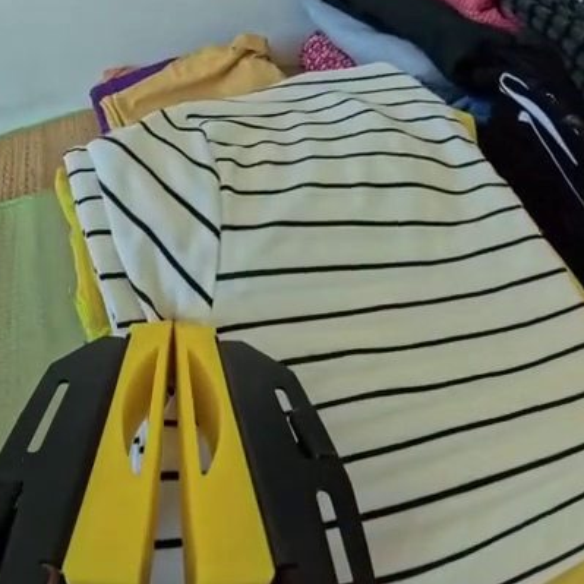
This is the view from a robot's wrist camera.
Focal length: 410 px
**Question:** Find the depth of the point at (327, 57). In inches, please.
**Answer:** approx. 33.4 inches

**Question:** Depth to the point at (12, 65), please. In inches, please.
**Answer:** approx. 25.3 inches

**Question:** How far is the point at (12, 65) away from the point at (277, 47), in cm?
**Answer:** approx. 58.8 centimeters

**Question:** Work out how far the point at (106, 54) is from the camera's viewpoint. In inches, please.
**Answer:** approx. 28.9 inches

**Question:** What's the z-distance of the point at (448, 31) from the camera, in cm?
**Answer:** approx. 57.5 centimeters

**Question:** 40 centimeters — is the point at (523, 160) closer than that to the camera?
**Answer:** no

